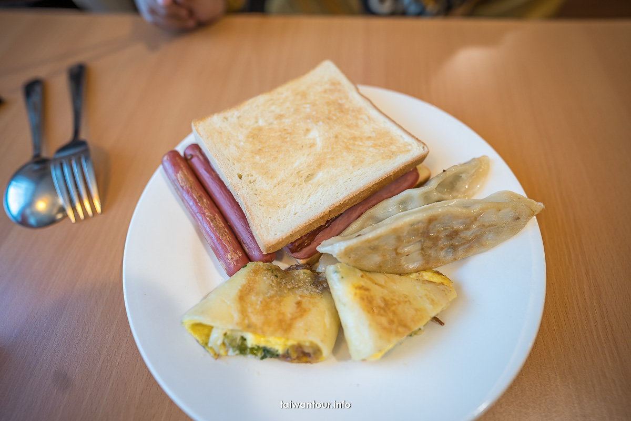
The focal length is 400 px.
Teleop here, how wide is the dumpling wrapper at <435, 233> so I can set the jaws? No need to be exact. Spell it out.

Three centimetres

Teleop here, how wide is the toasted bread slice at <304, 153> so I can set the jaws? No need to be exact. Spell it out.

Ten centimetres

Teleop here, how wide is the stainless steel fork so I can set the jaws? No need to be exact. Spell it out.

Three centimetres

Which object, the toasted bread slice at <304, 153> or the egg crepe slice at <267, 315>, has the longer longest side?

The toasted bread slice

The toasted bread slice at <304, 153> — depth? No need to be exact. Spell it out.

Twenty-six centimetres

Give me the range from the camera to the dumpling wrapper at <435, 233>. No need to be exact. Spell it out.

Twenty-two centimetres

